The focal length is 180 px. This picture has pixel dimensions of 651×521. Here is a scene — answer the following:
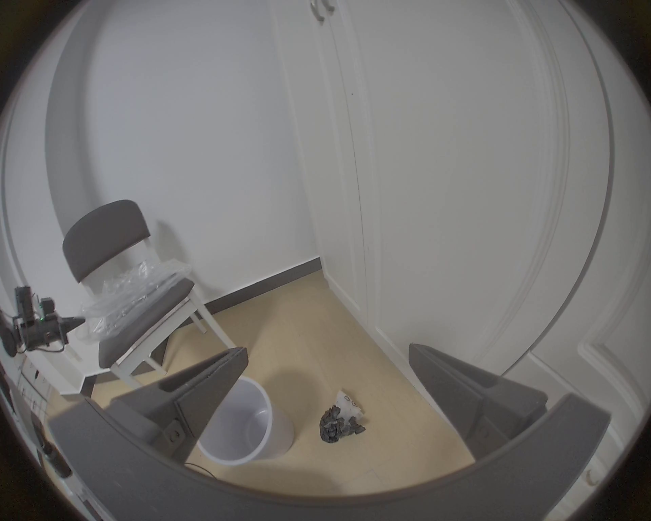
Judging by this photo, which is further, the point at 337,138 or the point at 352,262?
the point at 352,262

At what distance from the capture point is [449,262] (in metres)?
0.24

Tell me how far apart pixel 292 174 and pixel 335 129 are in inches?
21.45

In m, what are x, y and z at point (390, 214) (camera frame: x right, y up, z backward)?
(0.124, 0.090, -0.322)

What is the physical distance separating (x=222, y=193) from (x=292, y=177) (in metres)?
0.36

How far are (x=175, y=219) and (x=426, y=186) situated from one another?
99.3cm

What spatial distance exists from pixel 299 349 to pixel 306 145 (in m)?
0.79

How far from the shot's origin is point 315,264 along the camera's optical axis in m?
1.14

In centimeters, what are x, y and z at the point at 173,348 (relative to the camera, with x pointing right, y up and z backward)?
(-87.8, -50.3, -74.1)

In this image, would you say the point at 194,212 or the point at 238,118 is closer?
the point at 238,118

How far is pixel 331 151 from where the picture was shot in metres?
0.41

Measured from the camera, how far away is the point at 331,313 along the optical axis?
84.2 cm

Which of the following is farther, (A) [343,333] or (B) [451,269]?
(A) [343,333]

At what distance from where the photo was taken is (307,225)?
1.00m

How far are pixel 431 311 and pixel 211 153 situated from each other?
3.264 ft

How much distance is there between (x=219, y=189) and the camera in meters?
0.72

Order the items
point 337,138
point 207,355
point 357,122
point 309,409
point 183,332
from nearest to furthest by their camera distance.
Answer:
point 357,122 → point 337,138 → point 309,409 → point 207,355 → point 183,332

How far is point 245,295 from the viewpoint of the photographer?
1.01m

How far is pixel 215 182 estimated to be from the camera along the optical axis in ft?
2.29

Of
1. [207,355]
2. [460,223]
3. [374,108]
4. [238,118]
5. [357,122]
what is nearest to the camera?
[460,223]

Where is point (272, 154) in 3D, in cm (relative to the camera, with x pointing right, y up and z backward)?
(-26.2, 52.1, -75.6)

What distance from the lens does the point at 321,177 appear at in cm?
52.8

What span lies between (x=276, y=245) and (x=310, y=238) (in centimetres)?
20.3
